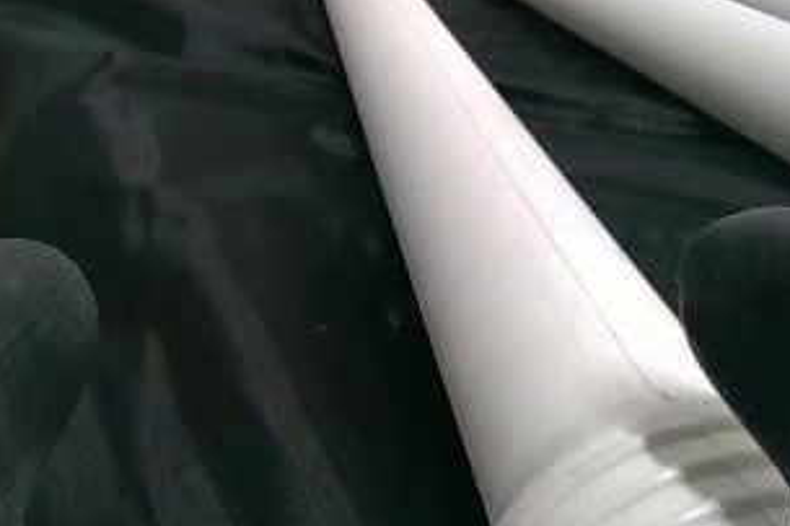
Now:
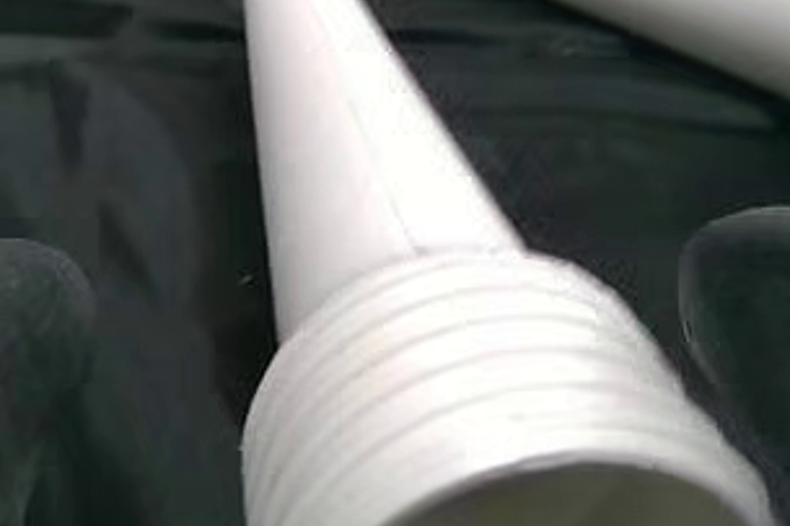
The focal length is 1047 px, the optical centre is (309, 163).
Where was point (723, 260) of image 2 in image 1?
on the gripper
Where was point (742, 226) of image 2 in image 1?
on the gripper
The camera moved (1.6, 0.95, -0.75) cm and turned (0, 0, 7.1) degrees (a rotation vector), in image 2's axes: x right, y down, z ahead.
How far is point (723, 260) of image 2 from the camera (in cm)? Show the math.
Match in image 1: it moves with the camera, so can't triangulate
Depth by eye ≈ 9.5 cm
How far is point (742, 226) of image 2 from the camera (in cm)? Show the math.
Match in image 1: it moves with the camera, so can't triangulate
Depth by eye ≈ 9.4 cm
